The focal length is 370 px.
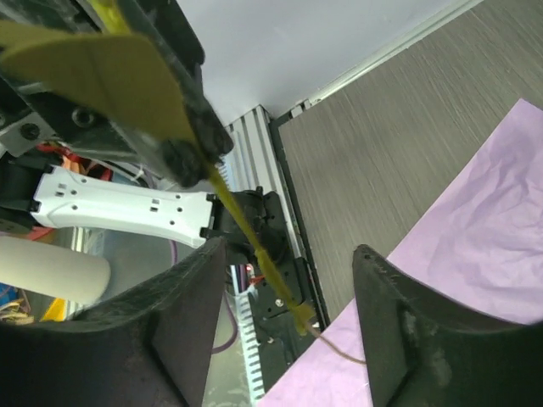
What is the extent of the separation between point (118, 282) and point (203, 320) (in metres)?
0.732

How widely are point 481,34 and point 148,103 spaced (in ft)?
1.958

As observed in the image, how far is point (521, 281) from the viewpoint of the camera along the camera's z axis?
1.220 feet

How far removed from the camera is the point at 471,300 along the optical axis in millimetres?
393

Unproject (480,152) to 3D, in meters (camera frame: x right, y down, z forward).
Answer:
(0.241, -0.059, 0.406)

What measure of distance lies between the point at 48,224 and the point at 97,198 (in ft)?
0.202

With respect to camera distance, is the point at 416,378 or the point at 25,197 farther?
the point at 25,197

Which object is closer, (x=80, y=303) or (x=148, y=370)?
(x=148, y=370)

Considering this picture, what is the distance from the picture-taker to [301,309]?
50.1 cm

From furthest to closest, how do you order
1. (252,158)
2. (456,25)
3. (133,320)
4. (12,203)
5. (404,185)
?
(252,158) → (456,25) → (404,185) → (12,203) → (133,320)

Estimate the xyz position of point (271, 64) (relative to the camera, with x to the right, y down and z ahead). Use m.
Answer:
(0.002, -0.253, 0.669)

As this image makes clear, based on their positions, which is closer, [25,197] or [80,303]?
[25,197]

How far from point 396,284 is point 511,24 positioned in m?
0.576

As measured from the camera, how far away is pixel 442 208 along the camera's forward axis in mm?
432

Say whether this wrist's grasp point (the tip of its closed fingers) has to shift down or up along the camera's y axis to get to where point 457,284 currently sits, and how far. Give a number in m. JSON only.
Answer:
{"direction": "down", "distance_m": 0.076}

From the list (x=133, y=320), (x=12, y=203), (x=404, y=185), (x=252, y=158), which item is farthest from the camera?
(x=252, y=158)

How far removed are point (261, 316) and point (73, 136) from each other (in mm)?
453

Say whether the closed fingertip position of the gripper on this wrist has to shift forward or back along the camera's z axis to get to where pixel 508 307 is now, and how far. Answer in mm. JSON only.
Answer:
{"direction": "forward", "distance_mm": 221}

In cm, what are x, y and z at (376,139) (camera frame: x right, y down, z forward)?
(16.1, -9.8, 55.2)

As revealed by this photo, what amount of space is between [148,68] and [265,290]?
49.7 cm

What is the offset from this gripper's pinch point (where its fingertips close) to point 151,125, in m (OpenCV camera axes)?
(-0.032, -0.034, -0.070)

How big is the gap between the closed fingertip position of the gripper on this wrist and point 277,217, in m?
0.444

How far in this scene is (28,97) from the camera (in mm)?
122

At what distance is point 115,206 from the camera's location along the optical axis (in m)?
0.445

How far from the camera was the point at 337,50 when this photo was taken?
2.185 feet

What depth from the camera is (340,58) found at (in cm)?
68.1

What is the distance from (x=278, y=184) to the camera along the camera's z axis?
62.6cm
